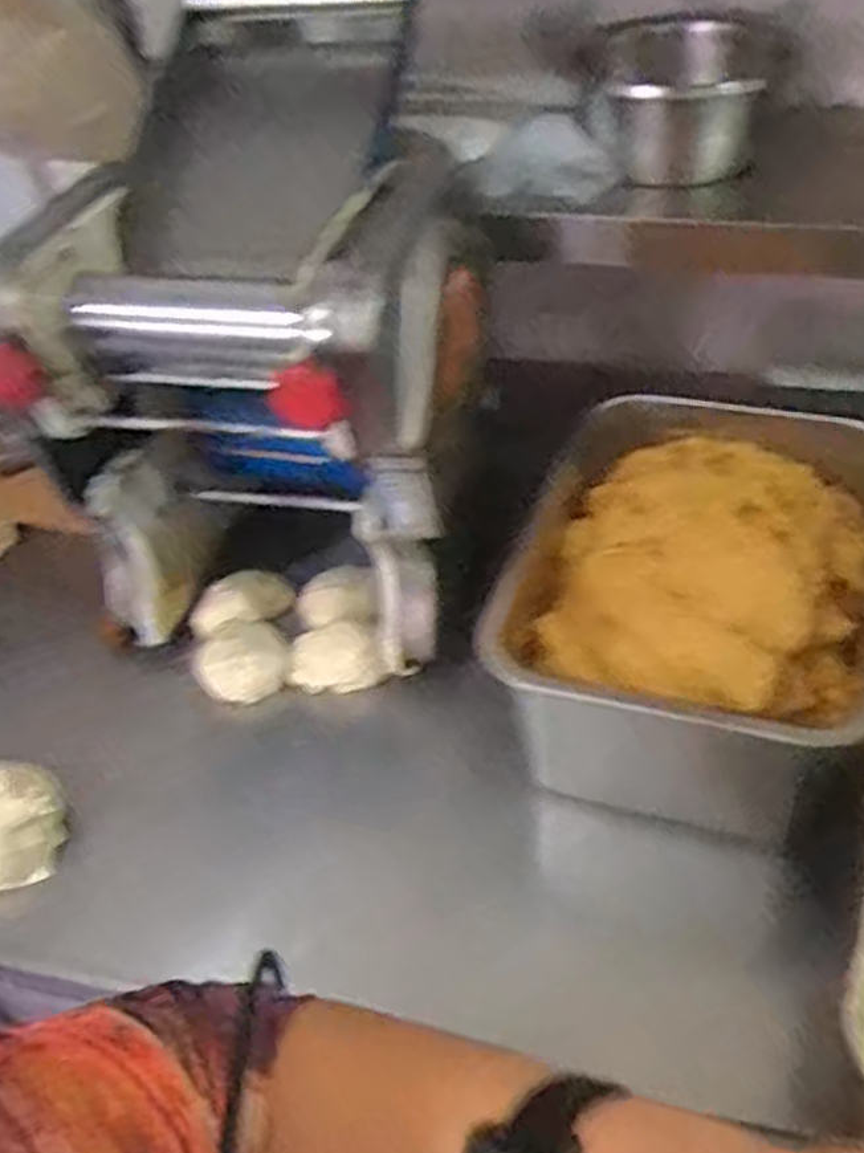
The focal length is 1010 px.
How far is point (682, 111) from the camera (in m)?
0.827
